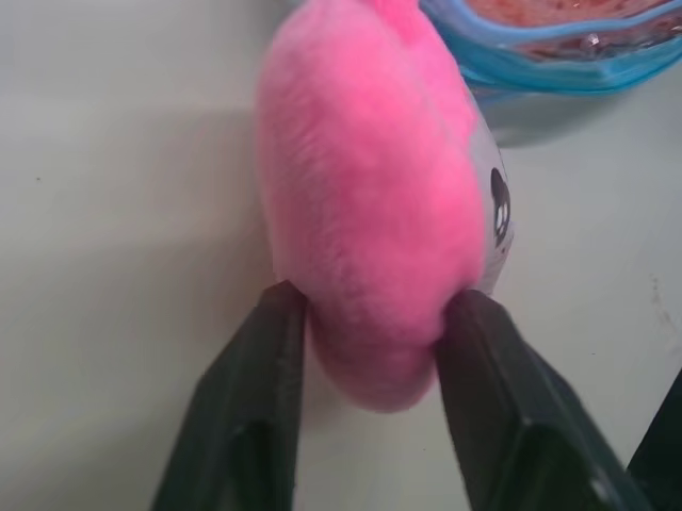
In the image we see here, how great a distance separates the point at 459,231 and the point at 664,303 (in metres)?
0.134

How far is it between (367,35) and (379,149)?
2.1 centimetres

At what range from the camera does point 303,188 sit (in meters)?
0.071

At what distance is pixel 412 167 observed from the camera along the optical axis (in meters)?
0.070

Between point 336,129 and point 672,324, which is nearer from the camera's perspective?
point 336,129

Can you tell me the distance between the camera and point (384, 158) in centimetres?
6.8

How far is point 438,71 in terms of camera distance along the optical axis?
0.283ft

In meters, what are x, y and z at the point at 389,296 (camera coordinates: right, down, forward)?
(0.008, 0.007, 0.073)

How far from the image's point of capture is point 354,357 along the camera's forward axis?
0.270ft

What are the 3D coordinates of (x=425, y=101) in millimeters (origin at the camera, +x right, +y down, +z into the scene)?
(15, -27, 74)

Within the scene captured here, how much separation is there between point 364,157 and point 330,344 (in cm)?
3.8

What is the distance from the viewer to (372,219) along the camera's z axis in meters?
0.070

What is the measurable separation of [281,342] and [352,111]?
0.125 feet

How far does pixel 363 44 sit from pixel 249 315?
1.98 inches

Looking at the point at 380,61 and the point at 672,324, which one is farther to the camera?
the point at 672,324

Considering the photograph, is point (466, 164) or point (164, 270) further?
point (164, 270)

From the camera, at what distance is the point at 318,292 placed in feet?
0.254

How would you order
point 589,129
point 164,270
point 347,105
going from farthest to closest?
point 589,129, point 164,270, point 347,105

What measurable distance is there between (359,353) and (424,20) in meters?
0.071

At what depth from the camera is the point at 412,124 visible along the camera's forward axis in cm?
7.0

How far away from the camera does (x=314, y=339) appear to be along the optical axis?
0.089 m

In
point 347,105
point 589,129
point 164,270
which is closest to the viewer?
point 347,105

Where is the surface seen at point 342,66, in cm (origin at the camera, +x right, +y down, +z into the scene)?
(0.0, -3.0, 6.6)
